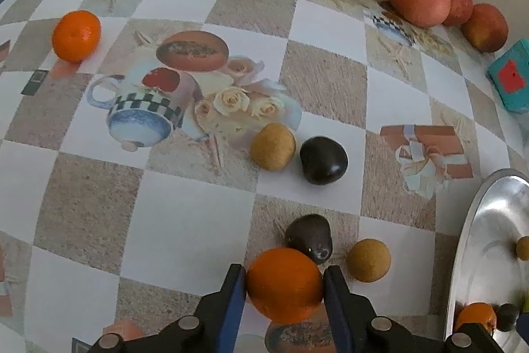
Would pulling the steel bowl at (506,211) to the right bring it closer to the centre of the photo? Return JSON.
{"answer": "no"}
Which border of the frame, left or right, lies furthest from the steel bowl at (506,211)? Return JSON.
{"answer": "left"}
